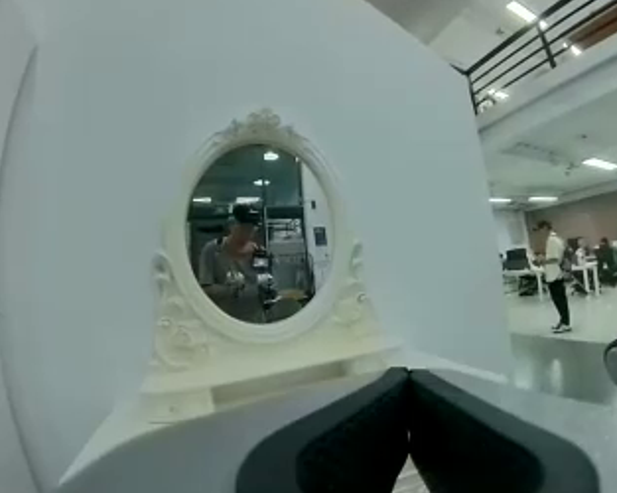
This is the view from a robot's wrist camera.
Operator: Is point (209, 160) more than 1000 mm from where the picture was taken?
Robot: No
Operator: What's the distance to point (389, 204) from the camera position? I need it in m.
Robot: 1.001
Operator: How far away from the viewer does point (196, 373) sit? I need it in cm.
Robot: 77.5
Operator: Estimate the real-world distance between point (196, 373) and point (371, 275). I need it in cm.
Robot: 58.0
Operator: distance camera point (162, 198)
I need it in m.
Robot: 0.806
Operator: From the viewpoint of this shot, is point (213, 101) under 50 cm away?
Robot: No
